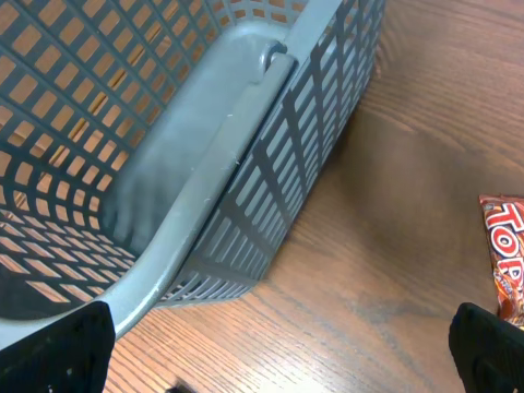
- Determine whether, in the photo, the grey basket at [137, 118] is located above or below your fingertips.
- above
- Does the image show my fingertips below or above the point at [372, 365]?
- above
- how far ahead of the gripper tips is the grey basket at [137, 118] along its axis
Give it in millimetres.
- 368 millimetres
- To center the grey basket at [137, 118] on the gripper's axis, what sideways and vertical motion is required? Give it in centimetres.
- left 17.8 centimetres, down 3.4 centimetres
